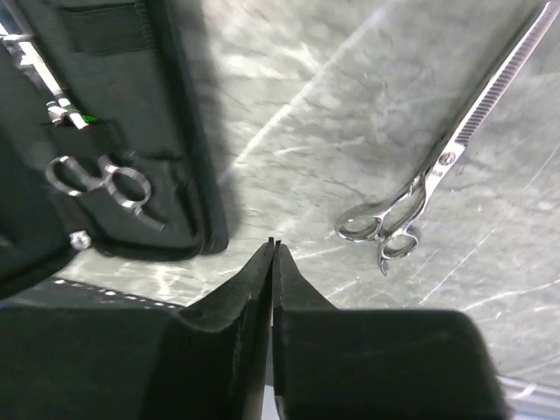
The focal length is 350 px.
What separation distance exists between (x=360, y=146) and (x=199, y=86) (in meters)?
0.083

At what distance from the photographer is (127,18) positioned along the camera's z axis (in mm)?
130

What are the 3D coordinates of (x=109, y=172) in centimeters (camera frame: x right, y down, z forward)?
(-9.3, -1.9, 18.1)

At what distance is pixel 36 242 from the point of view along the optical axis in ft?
0.693

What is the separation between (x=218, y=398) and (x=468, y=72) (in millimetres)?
156

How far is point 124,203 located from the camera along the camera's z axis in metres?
0.196

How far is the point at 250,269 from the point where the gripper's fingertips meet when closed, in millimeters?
40

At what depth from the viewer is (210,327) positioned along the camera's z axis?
0.204 feet

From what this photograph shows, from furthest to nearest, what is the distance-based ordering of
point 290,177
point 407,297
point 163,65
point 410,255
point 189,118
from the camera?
point 407,297 → point 410,255 → point 290,177 → point 189,118 → point 163,65

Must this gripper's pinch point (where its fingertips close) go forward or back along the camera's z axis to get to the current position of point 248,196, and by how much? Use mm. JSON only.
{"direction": "forward", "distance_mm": 51}

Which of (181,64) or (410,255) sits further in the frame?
(410,255)

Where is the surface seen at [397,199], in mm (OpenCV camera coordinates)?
(64, -5, 197)

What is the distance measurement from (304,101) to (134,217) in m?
0.122

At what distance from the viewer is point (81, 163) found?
0.179 metres

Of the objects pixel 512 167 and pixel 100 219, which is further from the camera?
pixel 100 219

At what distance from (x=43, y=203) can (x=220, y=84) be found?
0.443 feet

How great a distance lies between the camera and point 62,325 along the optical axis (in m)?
0.033

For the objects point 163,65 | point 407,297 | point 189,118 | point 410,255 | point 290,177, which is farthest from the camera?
point 407,297

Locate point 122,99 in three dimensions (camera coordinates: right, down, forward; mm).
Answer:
(-76, -50, 157)

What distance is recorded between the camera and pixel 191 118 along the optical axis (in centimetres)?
16.4

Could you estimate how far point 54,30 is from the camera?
136 millimetres

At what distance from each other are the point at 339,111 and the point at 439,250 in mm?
123

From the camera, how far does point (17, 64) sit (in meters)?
0.145

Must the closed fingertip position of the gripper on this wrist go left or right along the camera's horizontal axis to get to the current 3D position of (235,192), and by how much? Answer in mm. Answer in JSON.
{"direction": "left", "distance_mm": 24}

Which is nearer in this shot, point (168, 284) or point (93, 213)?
point (93, 213)

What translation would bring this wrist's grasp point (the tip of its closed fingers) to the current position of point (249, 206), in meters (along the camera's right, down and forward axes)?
(-0.017, -0.020, 0.057)

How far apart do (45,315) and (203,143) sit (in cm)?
15.0
